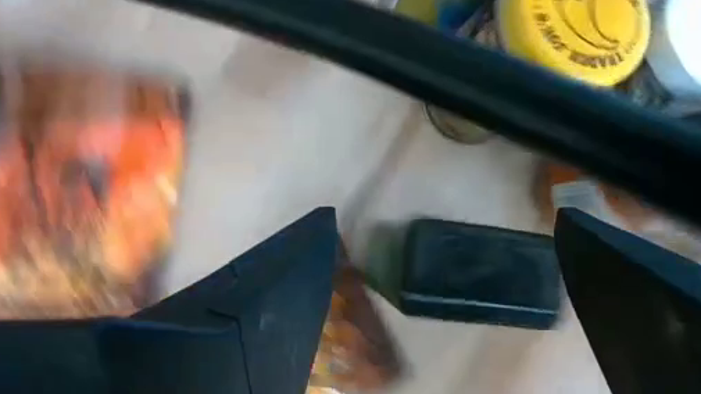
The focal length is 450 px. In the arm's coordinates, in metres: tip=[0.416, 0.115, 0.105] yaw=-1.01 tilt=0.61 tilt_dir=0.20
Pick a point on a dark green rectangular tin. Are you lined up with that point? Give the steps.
Dark green rectangular tin: pixel (482, 265)
Spot straight below the gripper: (412, 229)
Error right in the picture ≈ 0.023 m
Error up in the picture ≈ -0.011 m
Picture right, in the arm's axes = (cos(yaw), sin(yaw)) = (cos(-1.01), sin(-1.01)) = (0.532, -0.847)
Picture up, in the arm's axes = (-sin(yaw), cos(yaw)) = (0.847, 0.532)
Move = error right × picture right + error up × picture up = 0.023 × (0.532, -0.847) + (-0.011) × (0.847, 0.532) = (0.003, -0.025) m
Goal = tip + move = (0.416, 0.115) + (0.003, -0.025) = (0.419, 0.090) m
Length of the move = √(0.003² + (-0.025)²) = 0.025 m
Lined up (within 0.02 m)? 0.025 ≥ 0.02, so no
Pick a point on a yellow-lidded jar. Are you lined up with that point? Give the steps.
Yellow-lidded jar: pixel (592, 11)
Spot straight below the gripper: (412, 229)
Error right in the picture ≈ 0.049 m
Error up in the picture ≈ 0.066 m
Picture right, in the arm's axes = (cos(yaw), sin(yaw)) = (cos(-1.01), sin(-1.01)) = (0.532, -0.847)
Picture up, in the arm's axes = (-sin(yaw), cos(yaw)) = (0.847, 0.532)
Move = error right × picture right + error up × picture up = 0.049 × (0.532, -0.847) + 0.066 × (0.847, 0.532) = (0.082, -0.006) m
Goal = tip + move = (0.416, 0.115) + (0.082, -0.006) = (0.498, 0.109) m
Length of the move = √(0.082² + (-0.006)²) = 0.082 m
Lined up (within 0.02 m)? 0.082 ≥ 0.02, so no
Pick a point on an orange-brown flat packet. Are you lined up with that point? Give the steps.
Orange-brown flat packet: pixel (74, 181)
Spot straight below the gripper: (412, 229)
Error right in the picture ≈ -0.125 m
Error up in the picture ≈ 0.021 m
Picture right, in the arm's axes = (cos(yaw), sin(yaw)) = (cos(-1.01), sin(-1.01)) = (0.532, -0.847)
Picture up, in the arm's axes = (-sin(yaw), cos(yaw)) = (0.847, 0.532)
Move = error right × picture right + error up × picture up = -0.125 × (0.532, -0.847) + 0.021 × (0.847, 0.532) = (-0.049, 0.117) m
Goal = tip + move = (0.416, 0.115) + (-0.049, 0.117) = (0.367, 0.232) m
Length of the move = √((-0.049)² + 0.117²) = 0.127 m
Lined up (within 0.02 m)? 0.127 ≥ 0.02, so no
